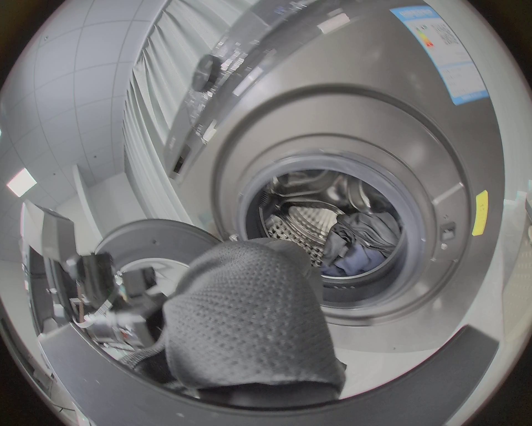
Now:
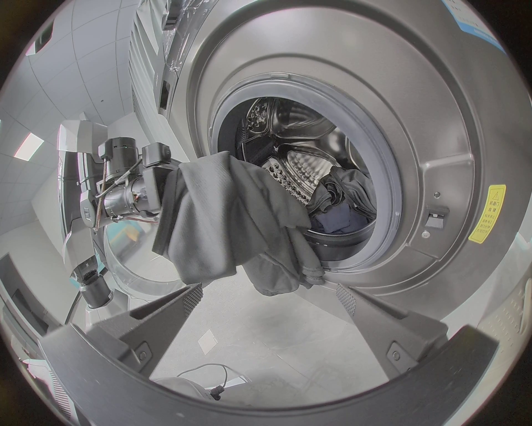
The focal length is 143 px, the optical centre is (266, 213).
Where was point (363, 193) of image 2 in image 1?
[372, 231]
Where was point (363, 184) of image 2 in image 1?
[370, 224]
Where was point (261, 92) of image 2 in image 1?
[312, 165]
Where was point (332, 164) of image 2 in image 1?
[335, 212]
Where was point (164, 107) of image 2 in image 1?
[177, 171]
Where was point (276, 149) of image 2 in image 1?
[278, 207]
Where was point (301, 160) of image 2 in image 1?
[304, 214]
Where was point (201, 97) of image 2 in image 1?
[233, 164]
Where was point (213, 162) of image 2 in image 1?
moved
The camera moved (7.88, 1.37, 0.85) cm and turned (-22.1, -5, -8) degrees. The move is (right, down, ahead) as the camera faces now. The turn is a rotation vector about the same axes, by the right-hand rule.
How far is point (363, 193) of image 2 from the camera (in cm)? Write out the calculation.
Same point in image 1: (372, 231)
Lens distortion: too large to triangulate
Depth by eye ≈ 28.0 cm
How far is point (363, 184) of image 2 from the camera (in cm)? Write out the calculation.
Same point in image 1: (370, 224)
Lens distortion: too large to triangulate
Depth by eye ≈ 28.8 cm
